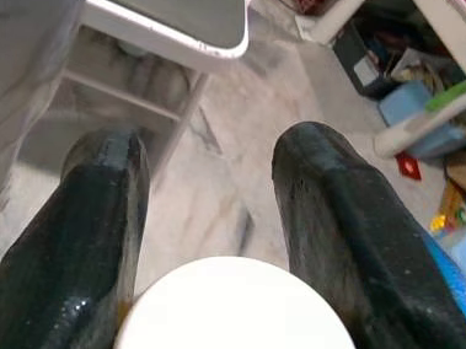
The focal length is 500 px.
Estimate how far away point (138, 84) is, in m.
1.10
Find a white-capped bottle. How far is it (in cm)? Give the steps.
Location: (240, 342)
Edges: (118, 335), (348, 335)
Apparent size = 348 - 118 = 230 px
Actual size: about 2.7 cm
Distance = focal length * actual size / apparent size = 500 * 2.7 / 230 = 5.9 cm
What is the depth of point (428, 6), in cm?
122.8
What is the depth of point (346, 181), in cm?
7.4
